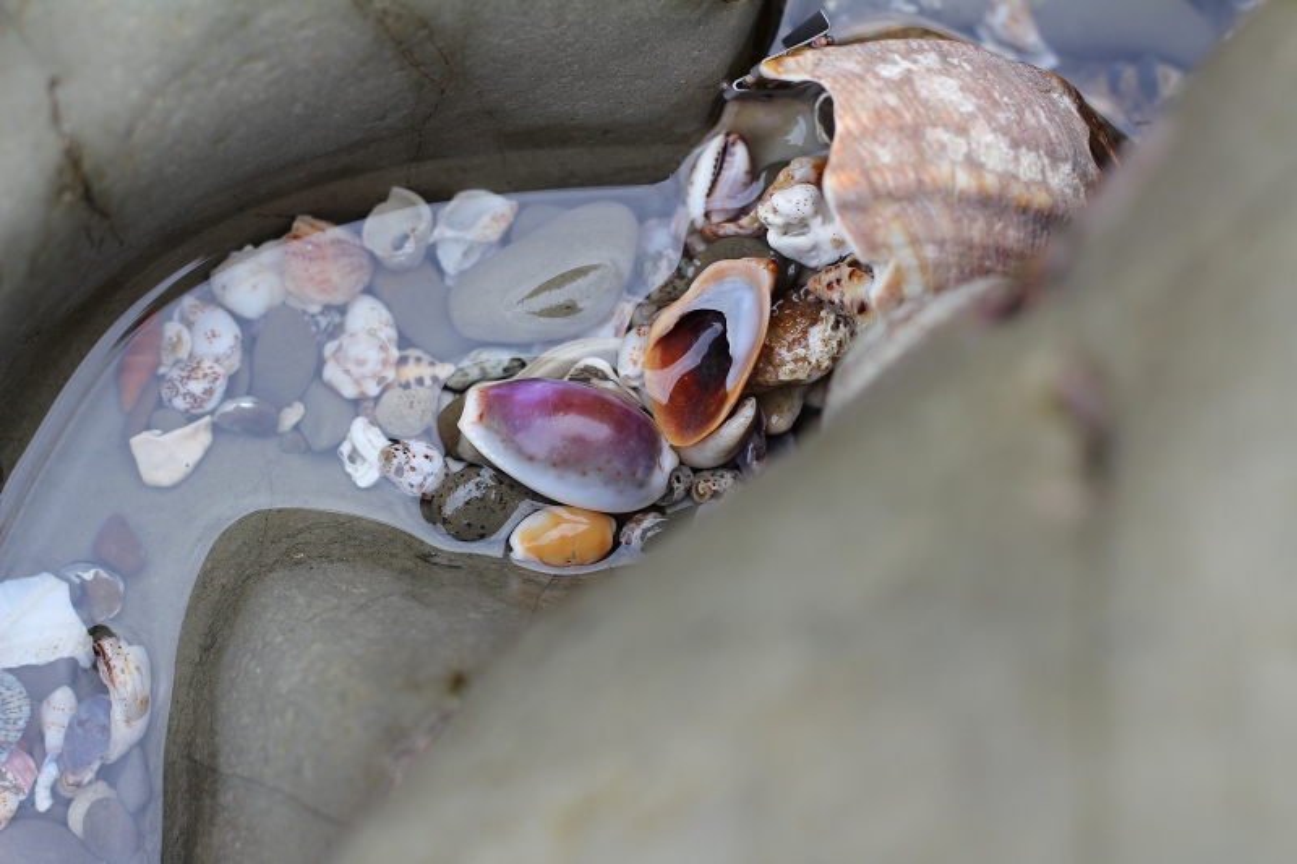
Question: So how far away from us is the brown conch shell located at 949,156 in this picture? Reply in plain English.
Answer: The brown conch shell located at 949,156 sits about 15.0 centimetres away.

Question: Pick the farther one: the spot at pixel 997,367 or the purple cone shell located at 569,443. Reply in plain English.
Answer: The purple cone shell located at 569,443 is more distant.

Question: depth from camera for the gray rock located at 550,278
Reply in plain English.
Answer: Maybe 17.9 centimetres.

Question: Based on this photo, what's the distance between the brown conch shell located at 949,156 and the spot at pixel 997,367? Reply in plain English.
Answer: About 5.4 centimetres, straight-line.

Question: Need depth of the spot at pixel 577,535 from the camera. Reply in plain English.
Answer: Looks like 16.8 centimetres.

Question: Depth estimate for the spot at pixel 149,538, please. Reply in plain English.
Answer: Its depth is about 17.3 centimetres.

